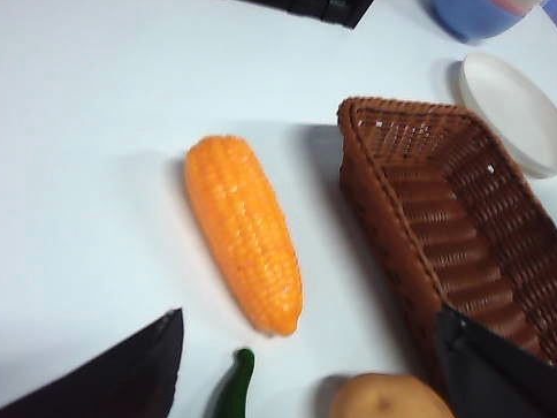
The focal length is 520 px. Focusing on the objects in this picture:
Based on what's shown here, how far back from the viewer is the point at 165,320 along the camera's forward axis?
0.400 feet

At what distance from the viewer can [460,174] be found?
50.3 cm

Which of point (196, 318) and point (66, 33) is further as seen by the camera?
point (66, 33)

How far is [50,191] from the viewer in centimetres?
32.6

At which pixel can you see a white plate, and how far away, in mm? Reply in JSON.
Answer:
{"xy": [517, 114], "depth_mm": 698}

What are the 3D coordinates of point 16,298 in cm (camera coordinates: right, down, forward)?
(-13.6, 4.7, 28.1)

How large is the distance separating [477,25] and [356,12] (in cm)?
21.7

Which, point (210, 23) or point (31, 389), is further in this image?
point (210, 23)

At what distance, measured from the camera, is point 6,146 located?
33.0 cm

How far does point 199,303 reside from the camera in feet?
1.079

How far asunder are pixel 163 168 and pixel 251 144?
0.086m

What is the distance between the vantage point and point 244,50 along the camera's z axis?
50.4cm

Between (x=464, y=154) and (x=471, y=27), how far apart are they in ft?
1.017

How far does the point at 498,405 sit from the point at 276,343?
0.248 meters

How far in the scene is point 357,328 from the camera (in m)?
0.374

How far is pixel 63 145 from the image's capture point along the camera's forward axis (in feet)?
1.146

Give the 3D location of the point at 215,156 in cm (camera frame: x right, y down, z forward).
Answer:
(-4.1, -3.4, 34.3)

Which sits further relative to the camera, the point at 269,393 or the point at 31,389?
the point at 269,393
